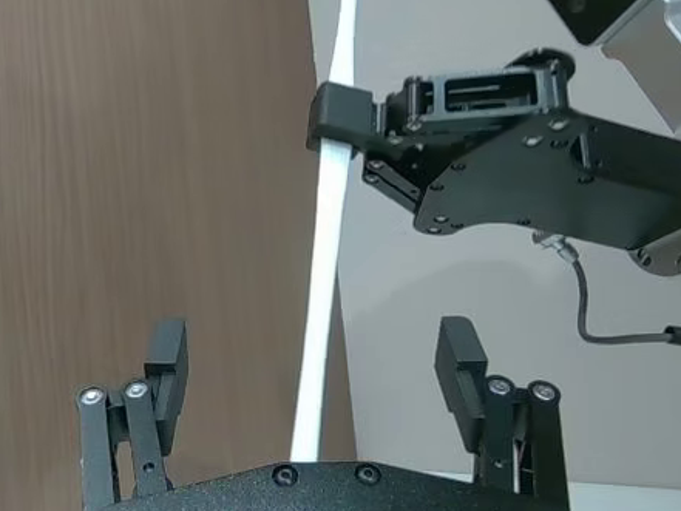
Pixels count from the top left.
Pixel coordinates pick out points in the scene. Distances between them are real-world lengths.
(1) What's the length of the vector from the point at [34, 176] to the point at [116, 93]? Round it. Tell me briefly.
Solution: About 11 cm.
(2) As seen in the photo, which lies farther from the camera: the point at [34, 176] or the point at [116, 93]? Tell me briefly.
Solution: The point at [116, 93] lies farther out.
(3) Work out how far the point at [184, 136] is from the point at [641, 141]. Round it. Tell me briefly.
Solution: Around 41 cm.
